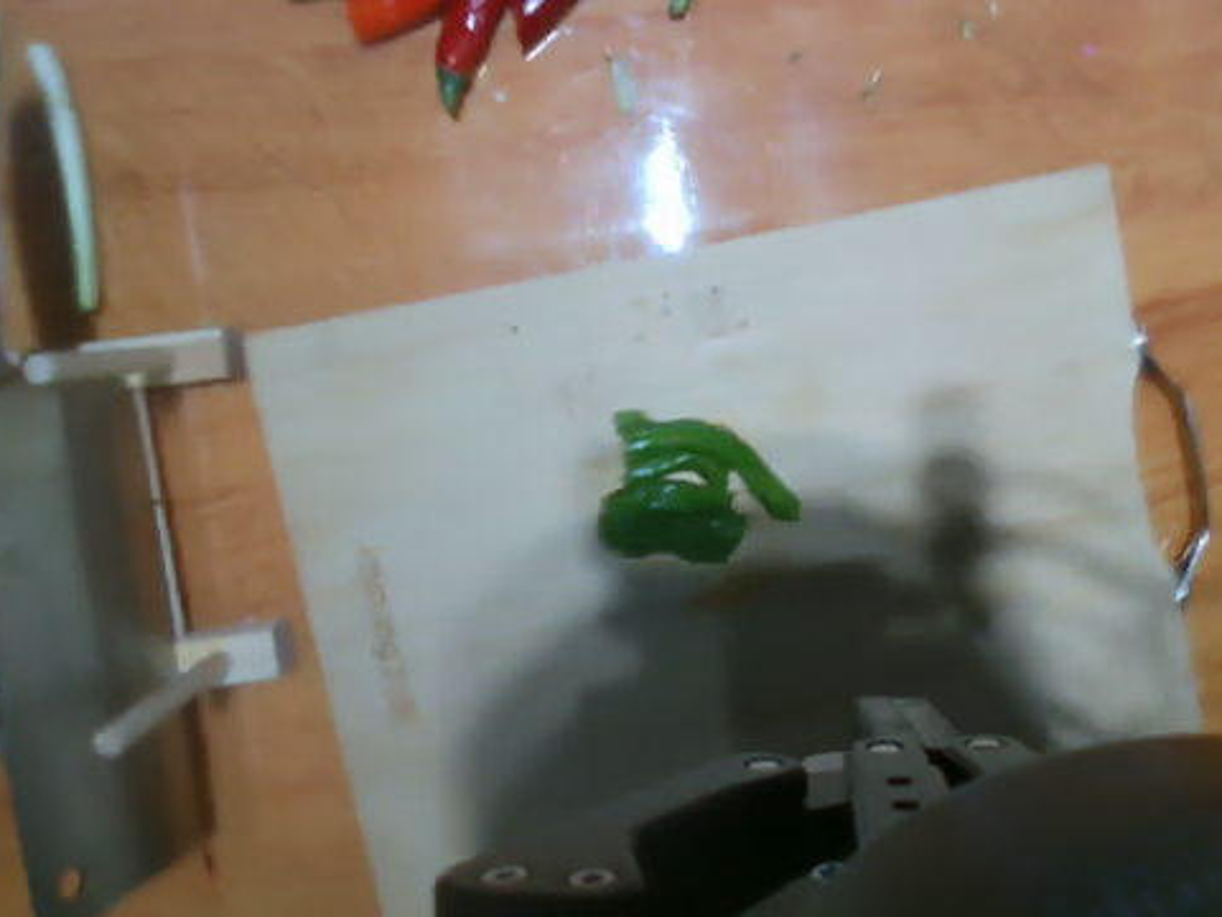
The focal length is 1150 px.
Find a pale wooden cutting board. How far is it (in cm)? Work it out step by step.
Location: (897, 340)
Endpoints: (315, 629), (1136, 463)
Span in the image = sqrt((1136 - 315)^2 + (629 - 463)^2) = 838 px
Actual span: about 32.3 cm
Depth = focal length * actual span / span in the image = 1150 * 32.3 / 838 = 44.3 cm
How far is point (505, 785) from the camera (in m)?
0.45
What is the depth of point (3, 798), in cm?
45.5
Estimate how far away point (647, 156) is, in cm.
44.6
